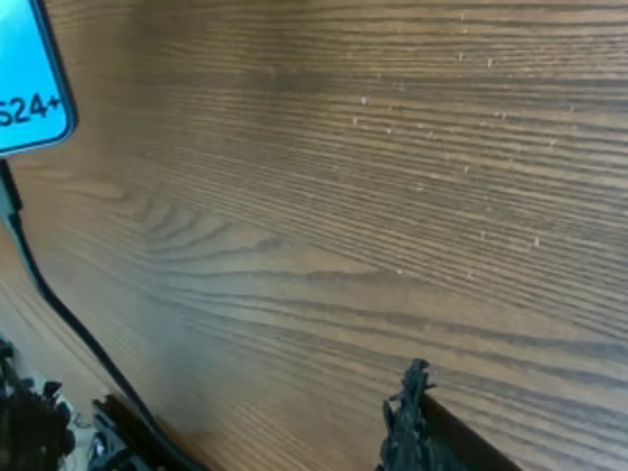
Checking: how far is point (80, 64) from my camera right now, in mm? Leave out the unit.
502

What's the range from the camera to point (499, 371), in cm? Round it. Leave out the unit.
27

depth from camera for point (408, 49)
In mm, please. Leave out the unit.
271

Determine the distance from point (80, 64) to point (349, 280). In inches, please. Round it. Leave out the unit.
13

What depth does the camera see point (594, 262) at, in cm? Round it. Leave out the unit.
24

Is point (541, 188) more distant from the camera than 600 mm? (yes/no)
no

